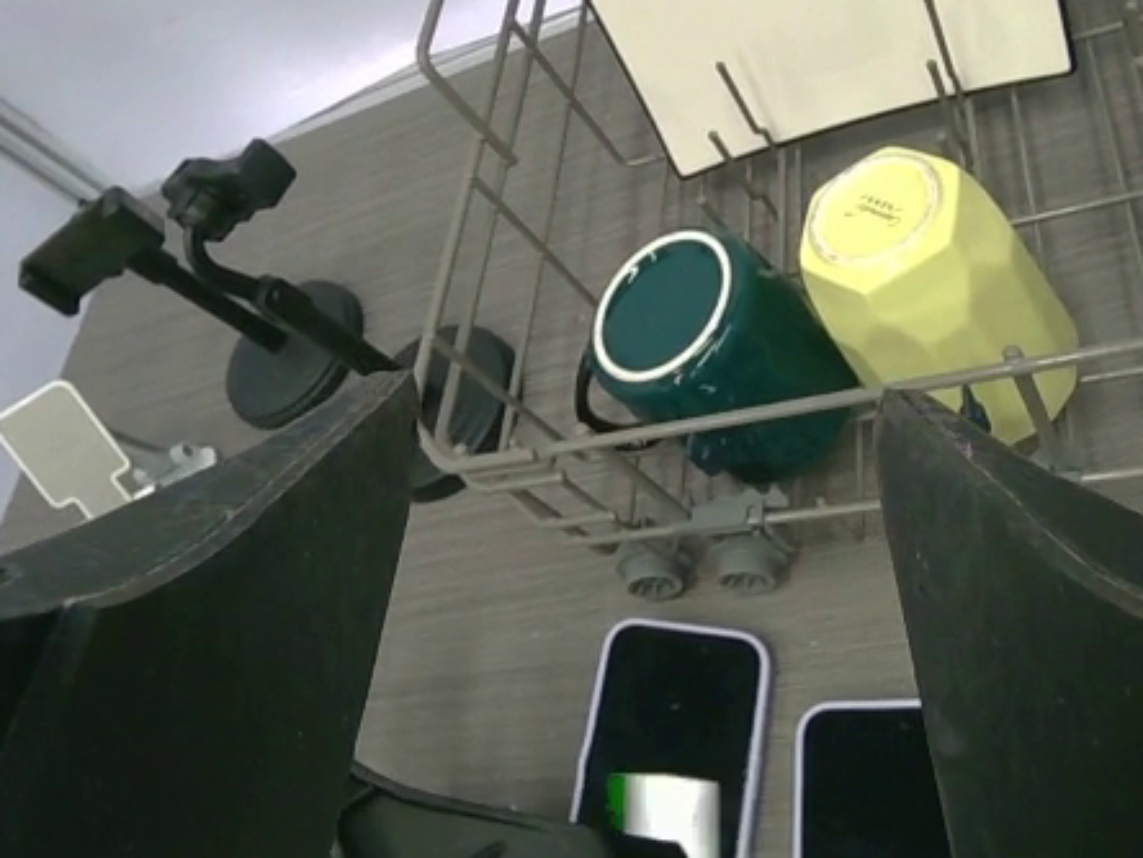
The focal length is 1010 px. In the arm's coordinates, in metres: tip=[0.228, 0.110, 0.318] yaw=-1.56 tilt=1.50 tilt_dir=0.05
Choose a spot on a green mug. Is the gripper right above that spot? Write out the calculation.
Green mug: pixel (704, 331)
Where the gripper would land: (1043, 771)
Gap right in the image ≈ -0.073 m
Gap up in the image ≈ 0.140 m
Image right, in the arm's axes = (cos(yaw), sin(yaw)) = (cos(-1.56), sin(-1.56)) = (0.011, -1.000)
Image up, in the arm's axes = (-sin(yaw), cos(yaw)) = (1.000, 0.011)
Move = gap right · image right + gap up · image up = -0.073 · (0.011, -1.000) + 0.140 · (1.000, 0.011) = (0.139, 0.075) m
Goal = tip + move = (0.228, 0.110) + (0.139, 0.075) = (0.367, 0.185) m
Distance to move = √(0.139² + 0.075²) = 0.158 m
Lined up (within 0.02 m)? 0.158 ≥ 0.02, so no
